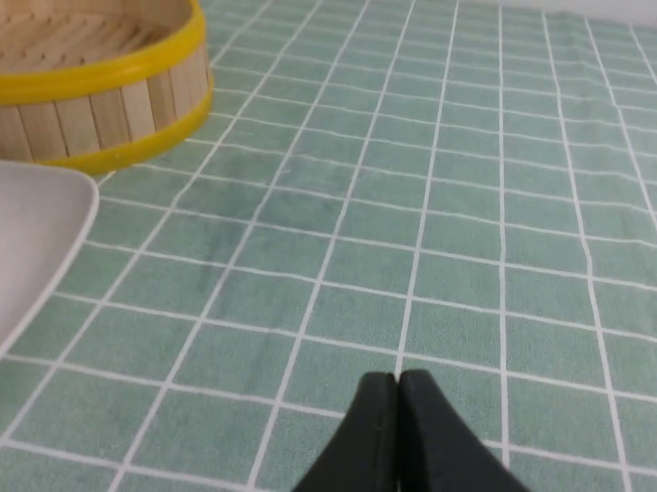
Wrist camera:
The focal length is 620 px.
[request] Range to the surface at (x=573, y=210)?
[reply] Around 0.394 meters.
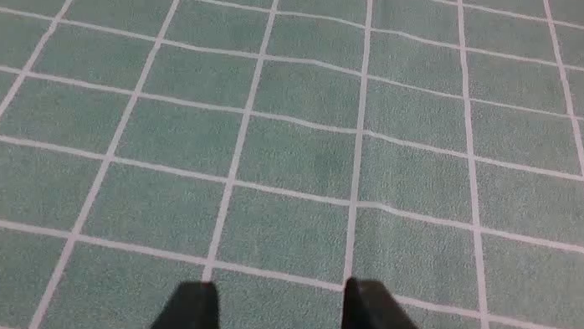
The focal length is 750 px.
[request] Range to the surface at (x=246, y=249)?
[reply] Around 0.273 meters.
